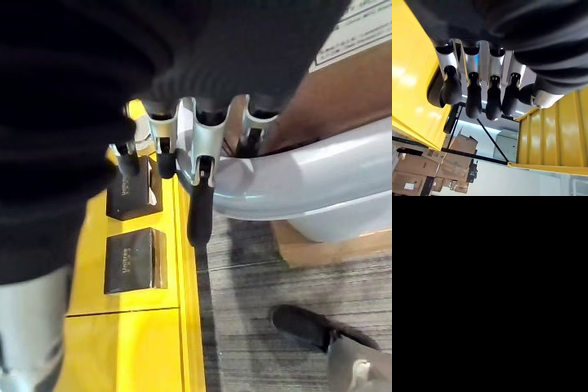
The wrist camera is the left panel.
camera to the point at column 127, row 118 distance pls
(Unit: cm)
6.5 centimetres
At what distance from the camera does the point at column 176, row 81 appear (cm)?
7.4 centimetres
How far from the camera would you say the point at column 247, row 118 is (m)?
0.122 metres
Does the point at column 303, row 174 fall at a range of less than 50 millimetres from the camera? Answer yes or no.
No
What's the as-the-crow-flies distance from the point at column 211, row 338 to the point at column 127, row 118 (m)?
0.663 metres
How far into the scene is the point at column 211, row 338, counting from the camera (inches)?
24.3 inches
